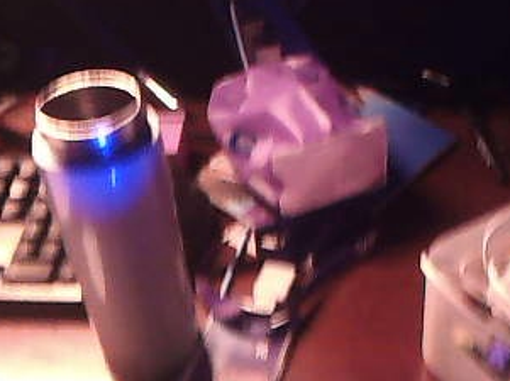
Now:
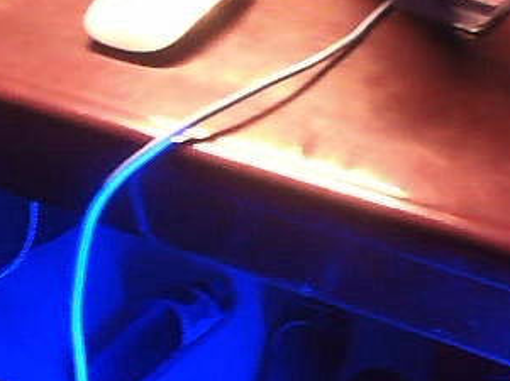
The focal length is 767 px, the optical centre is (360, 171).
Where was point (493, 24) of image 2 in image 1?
out of view
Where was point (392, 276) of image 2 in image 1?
out of view
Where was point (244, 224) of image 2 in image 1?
out of view
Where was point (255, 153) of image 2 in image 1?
out of view
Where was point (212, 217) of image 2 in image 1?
out of view
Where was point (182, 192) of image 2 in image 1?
out of view
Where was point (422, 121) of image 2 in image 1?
out of view
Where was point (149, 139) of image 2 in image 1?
out of view
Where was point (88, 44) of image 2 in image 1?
out of view
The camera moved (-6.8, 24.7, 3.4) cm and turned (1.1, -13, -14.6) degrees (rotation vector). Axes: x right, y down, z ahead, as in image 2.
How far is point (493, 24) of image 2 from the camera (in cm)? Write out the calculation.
Same point in image 1: out of view, so can't triangulate
Estimated depth: about 45.1 cm
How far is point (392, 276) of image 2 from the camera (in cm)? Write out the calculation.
Same point in image 1: out of view, so can't triangulate
Estimated depth: about 32.3 cm
